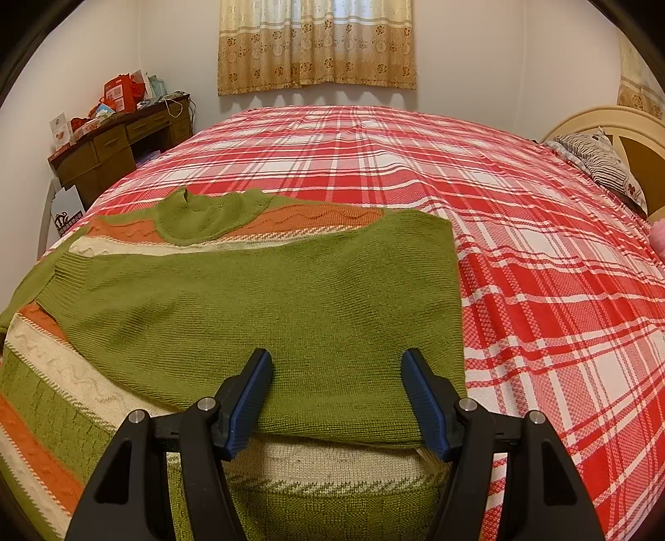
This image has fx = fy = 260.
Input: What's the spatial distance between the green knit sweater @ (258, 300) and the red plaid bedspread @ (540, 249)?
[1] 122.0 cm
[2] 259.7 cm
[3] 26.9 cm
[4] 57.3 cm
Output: 3
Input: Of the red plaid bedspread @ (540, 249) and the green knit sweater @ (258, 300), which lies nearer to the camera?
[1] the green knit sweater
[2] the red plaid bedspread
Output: 1
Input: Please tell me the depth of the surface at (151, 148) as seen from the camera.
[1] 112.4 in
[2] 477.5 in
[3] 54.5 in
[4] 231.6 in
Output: 3
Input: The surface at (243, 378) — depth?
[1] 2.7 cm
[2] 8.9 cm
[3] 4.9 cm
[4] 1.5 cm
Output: 2
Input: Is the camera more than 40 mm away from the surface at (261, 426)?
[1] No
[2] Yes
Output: 2
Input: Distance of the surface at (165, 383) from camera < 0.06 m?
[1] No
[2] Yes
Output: 1
